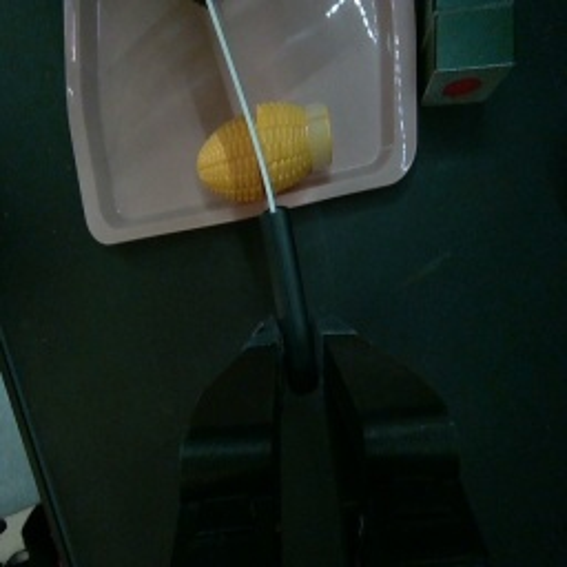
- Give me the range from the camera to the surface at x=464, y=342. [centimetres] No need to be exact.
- roughly 20 centimetres
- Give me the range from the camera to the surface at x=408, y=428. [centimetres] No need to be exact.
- roughly 7 centimetres
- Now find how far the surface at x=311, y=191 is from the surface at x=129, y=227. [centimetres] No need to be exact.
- roughly 12 centimetres
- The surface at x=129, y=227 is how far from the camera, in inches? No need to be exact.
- roughly 9 inches
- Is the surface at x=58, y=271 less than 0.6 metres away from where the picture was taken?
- yep
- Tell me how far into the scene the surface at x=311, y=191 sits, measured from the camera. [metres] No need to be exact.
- roughly 0.21 metres
